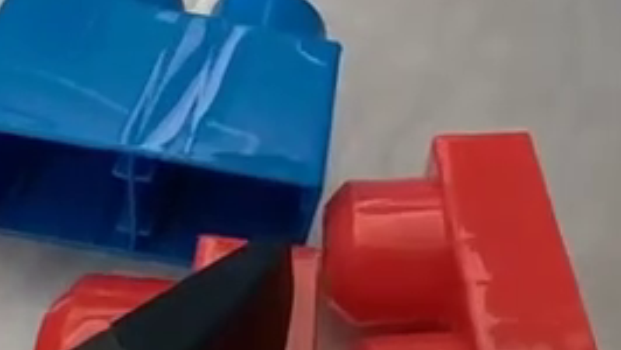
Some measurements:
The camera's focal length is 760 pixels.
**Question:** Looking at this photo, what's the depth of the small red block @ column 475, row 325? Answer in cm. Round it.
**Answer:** The small red block @ column 475, row 325 sits about 11 centimetres away.

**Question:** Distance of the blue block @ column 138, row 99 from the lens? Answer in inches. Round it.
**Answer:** Depth: 5 inches.

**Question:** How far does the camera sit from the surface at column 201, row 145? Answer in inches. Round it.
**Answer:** 5 inches from the camera.

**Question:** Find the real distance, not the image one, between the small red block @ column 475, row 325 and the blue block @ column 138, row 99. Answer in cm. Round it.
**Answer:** Approximately 7 centimetres.

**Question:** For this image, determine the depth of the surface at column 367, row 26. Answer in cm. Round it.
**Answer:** The depth is 20 centimetres.

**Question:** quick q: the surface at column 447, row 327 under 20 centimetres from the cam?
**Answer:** Yes

